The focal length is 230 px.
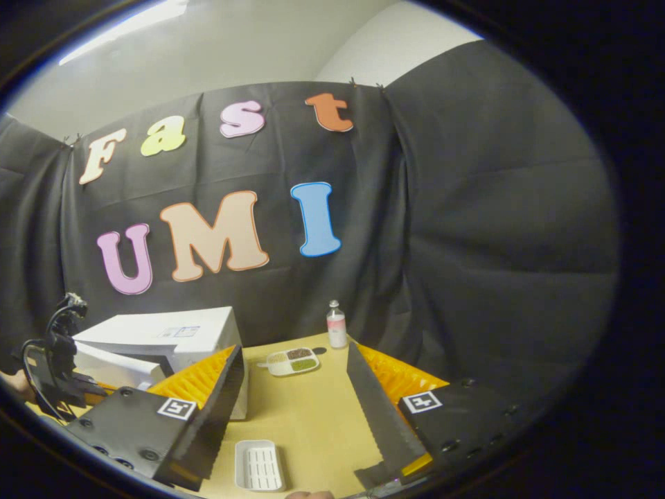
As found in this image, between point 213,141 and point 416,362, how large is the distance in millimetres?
1532

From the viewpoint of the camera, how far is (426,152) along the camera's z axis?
2.755 ft

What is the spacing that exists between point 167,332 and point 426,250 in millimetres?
938

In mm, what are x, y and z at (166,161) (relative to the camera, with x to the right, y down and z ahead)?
(-712, -464, 723)

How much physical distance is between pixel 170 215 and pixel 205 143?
41.8 centimetres

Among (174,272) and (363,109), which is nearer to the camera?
(174,272)

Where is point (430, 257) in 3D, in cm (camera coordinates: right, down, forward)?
(40.7, 3.4, 86.5)

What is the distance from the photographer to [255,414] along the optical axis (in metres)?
0.366

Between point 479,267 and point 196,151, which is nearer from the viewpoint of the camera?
point 479,267

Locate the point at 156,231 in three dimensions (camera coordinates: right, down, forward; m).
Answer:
(-0.696, -0.090, 0.697)

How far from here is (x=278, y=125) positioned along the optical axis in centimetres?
90.0

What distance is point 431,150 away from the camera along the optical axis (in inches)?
31.84

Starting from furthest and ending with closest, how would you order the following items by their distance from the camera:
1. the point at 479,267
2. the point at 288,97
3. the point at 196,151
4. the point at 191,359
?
the point at 288,97, the point at 196,151, the point at 479,267, the point at 191,359

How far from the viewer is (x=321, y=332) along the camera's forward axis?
87.1 cm

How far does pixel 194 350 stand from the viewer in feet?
0.951

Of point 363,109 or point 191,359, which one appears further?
point 363,109

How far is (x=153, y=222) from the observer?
0.692m

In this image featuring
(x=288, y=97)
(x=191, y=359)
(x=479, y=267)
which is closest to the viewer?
(x=191, y=359)

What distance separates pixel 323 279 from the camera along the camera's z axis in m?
0.895

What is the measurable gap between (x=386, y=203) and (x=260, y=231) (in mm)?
555

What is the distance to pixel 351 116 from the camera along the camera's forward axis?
99.3 centimetres

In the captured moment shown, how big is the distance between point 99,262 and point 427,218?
4.630ft

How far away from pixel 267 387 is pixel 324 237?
0.645m
